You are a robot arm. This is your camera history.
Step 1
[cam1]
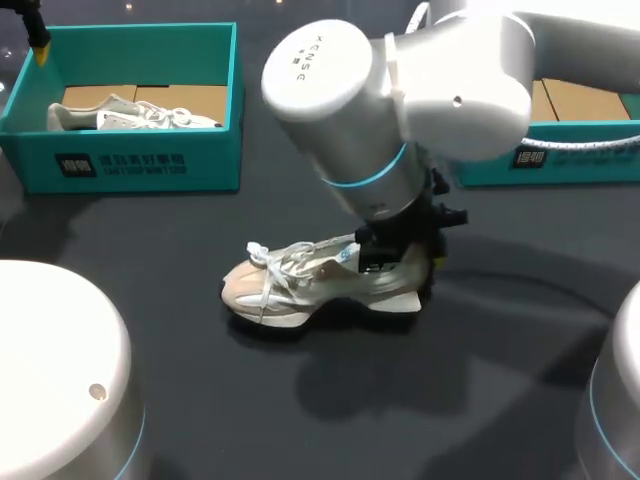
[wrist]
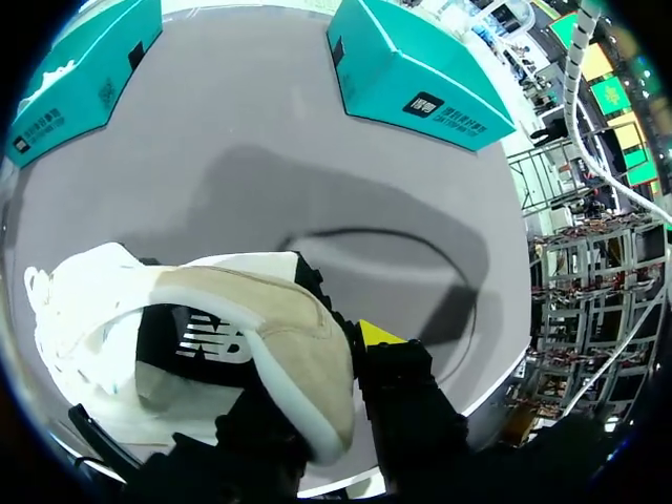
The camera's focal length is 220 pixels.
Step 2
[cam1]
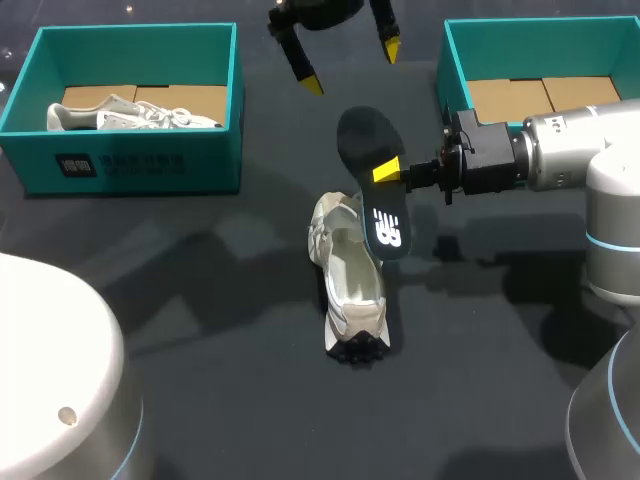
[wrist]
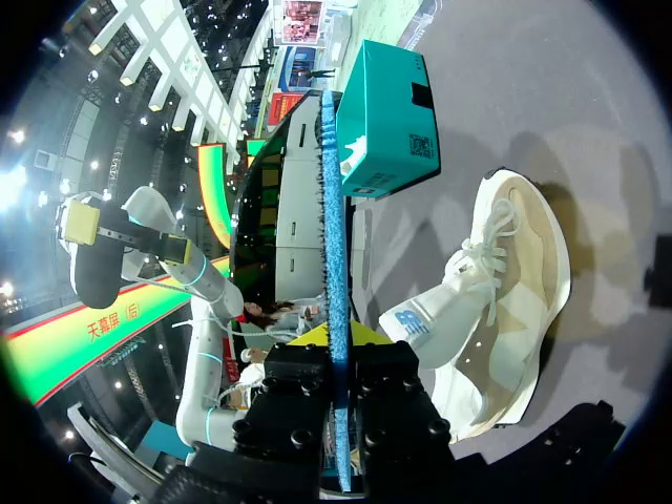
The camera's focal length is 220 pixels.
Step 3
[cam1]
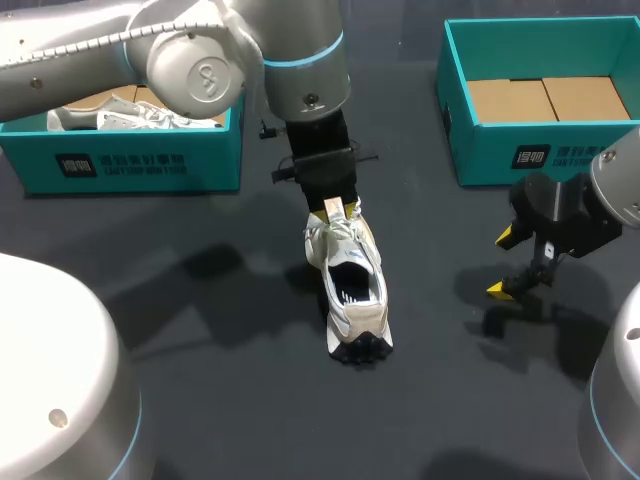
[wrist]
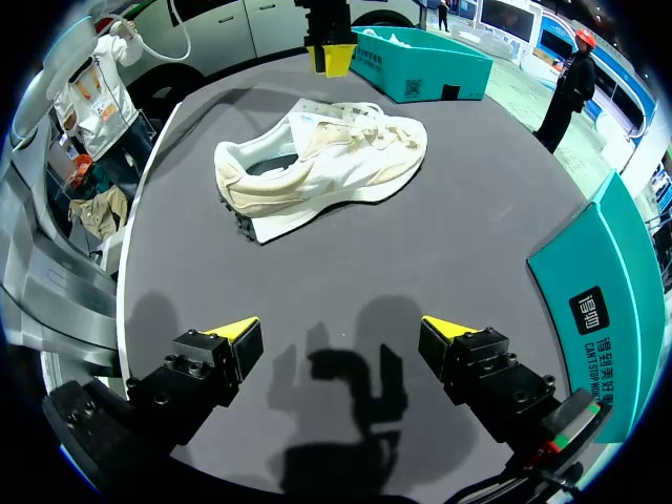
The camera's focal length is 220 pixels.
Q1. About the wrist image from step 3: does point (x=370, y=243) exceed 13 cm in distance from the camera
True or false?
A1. true

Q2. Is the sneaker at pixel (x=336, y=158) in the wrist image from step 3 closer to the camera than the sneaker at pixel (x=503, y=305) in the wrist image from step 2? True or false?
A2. false

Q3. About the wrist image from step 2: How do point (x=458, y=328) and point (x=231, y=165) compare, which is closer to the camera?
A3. point (x=458, y=328)

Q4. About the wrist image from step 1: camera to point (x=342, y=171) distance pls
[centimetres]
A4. 29.3

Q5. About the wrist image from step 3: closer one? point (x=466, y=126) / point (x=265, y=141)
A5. point (x=265, y=141)

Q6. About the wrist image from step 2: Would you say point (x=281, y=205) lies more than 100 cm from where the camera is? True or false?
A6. true

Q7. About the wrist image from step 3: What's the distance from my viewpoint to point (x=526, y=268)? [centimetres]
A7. 22.3

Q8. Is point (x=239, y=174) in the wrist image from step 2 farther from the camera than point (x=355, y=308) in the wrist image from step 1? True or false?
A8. true

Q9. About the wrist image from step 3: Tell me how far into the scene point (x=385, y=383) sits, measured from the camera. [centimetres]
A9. 18.4

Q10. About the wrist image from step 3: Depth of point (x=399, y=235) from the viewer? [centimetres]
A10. 26.0

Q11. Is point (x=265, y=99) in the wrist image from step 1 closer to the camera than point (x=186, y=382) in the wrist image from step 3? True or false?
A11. false

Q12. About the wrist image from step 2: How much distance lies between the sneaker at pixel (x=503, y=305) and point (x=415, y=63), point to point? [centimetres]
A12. 47.6

